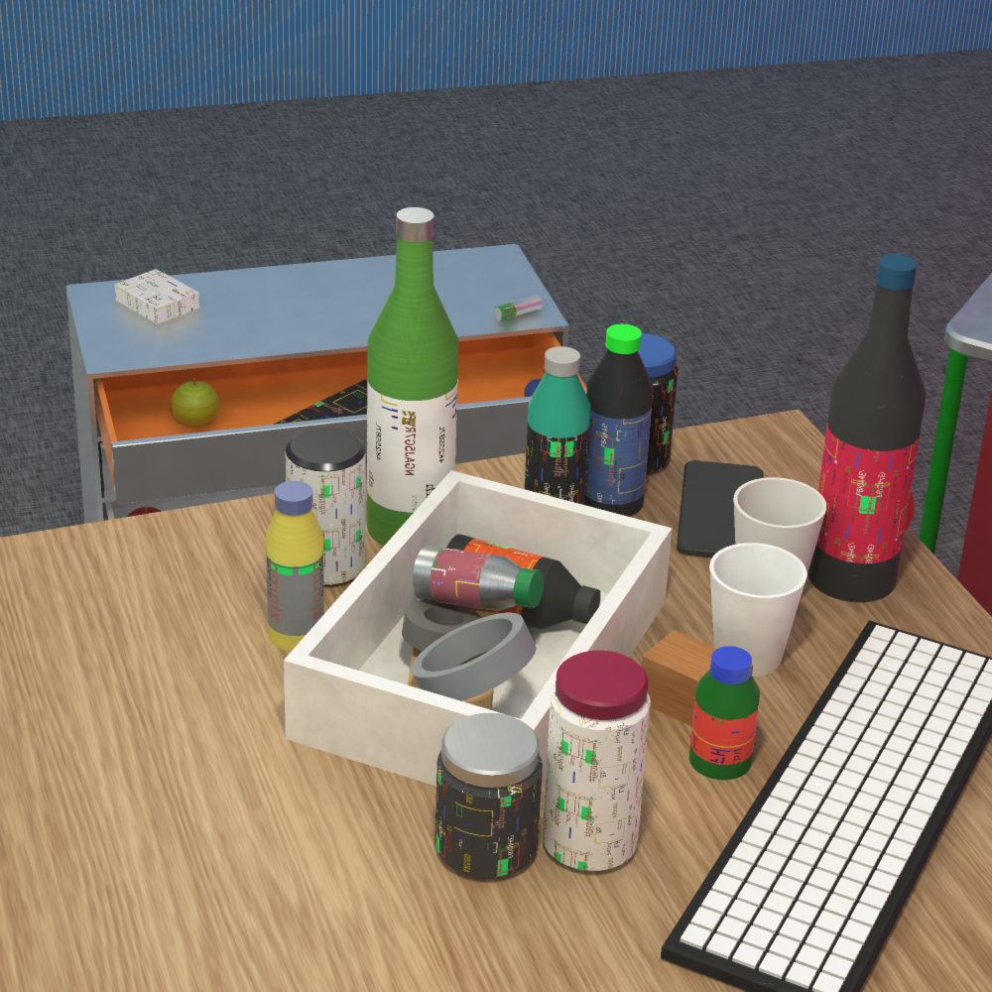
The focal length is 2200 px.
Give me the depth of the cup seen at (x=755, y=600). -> around 5.6 feet
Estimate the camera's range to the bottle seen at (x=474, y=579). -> around 5.6 feet
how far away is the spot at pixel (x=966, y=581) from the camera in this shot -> around 10.9 feet
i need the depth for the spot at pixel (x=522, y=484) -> around 6.6 feet
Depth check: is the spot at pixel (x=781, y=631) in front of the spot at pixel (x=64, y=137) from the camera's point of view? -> yes
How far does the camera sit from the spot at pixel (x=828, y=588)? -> around 6.1 feet
